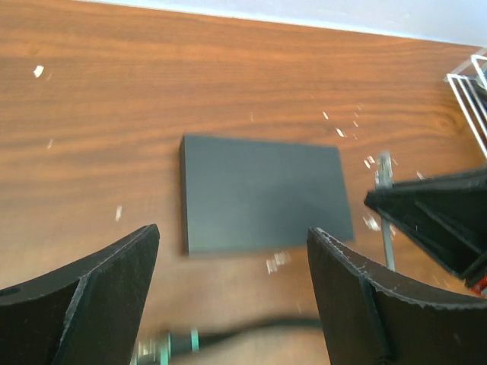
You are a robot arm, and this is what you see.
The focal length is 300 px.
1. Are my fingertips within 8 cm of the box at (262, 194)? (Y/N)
N
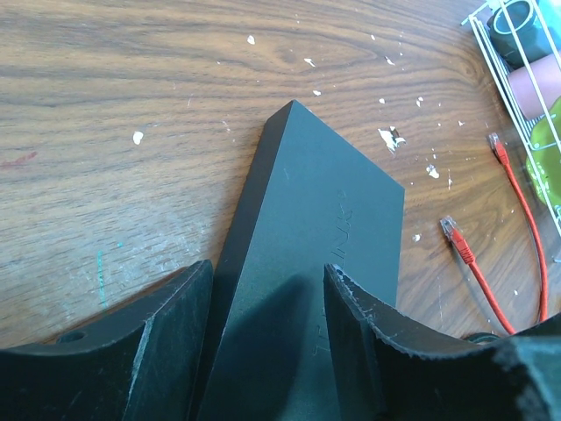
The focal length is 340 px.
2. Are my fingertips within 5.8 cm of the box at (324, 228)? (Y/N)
Y
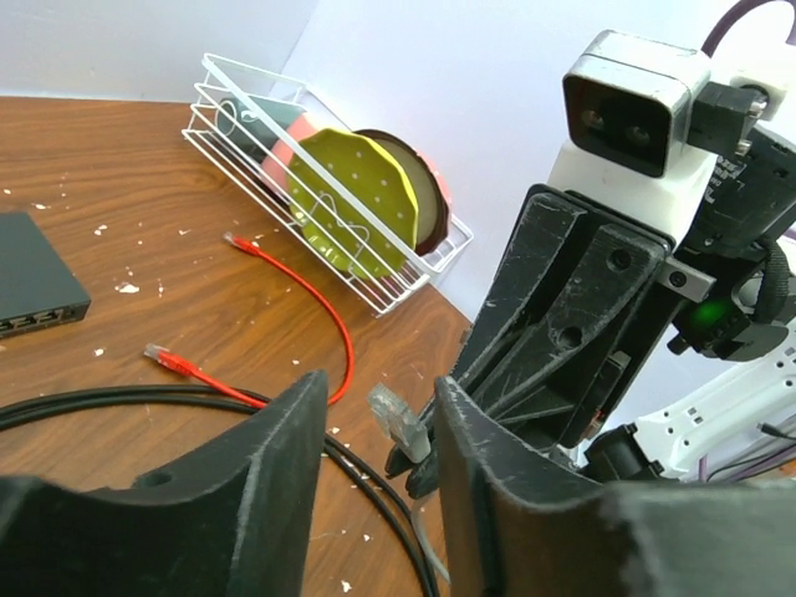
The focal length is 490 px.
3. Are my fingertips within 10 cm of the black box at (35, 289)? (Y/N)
N
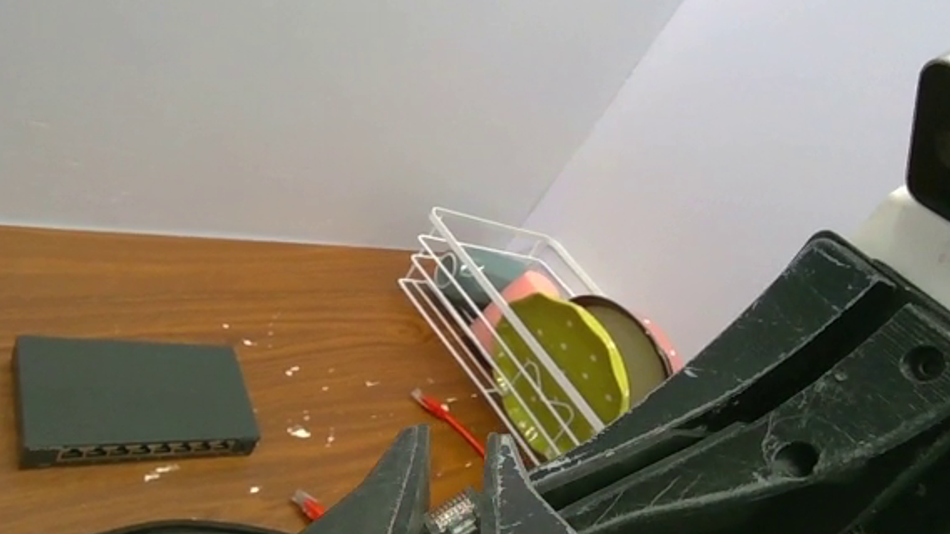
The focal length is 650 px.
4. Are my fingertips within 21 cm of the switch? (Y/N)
N
